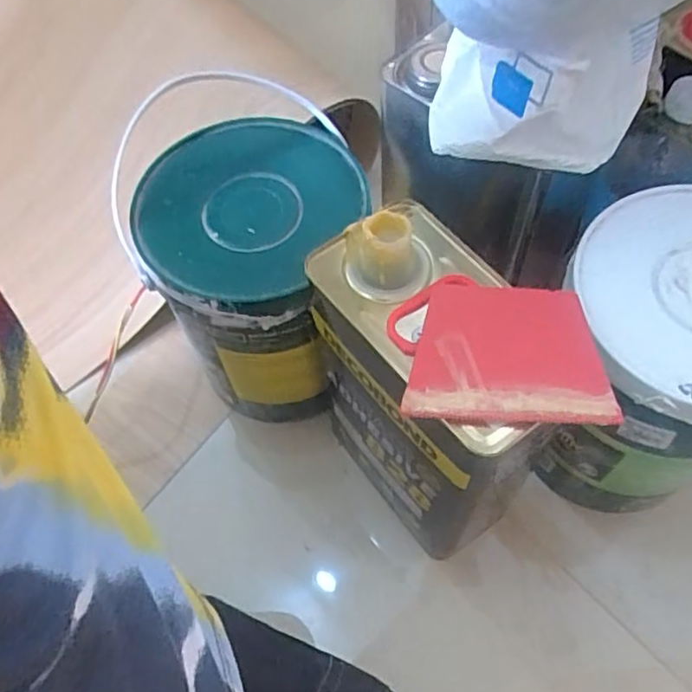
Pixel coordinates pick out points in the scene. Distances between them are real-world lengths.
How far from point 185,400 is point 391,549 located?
250 mm

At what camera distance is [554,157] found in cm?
37.6

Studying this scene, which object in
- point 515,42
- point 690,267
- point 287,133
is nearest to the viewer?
point 515,42

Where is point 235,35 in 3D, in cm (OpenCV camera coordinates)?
(-13.4, -37.2, 80.4)

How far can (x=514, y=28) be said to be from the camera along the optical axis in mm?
325

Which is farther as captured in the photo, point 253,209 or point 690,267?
point 253,209

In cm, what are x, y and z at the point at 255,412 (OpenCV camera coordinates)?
(-8.5, 6.6, 59.0)

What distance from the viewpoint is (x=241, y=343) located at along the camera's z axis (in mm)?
469

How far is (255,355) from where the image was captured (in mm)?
498

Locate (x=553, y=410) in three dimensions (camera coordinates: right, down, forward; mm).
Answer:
(108, 35, 322)

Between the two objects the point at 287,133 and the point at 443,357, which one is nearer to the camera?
the point at 443,357

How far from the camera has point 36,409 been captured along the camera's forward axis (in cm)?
16.8

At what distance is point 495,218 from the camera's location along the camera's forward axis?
631 mm

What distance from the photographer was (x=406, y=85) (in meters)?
0.491

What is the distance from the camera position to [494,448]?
1.047 feet

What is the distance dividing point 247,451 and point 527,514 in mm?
263

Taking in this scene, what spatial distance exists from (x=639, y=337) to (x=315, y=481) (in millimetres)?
306

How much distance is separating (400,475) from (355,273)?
159 mm

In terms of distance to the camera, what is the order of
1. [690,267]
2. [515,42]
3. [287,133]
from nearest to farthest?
1. [515,42]
2. [690,267]
3. [287,133]

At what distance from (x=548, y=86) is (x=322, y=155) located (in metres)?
0.192

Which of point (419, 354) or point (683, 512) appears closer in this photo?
point (419, 354)

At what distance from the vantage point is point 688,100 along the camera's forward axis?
1.420ft

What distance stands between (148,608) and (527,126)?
310 millimetres
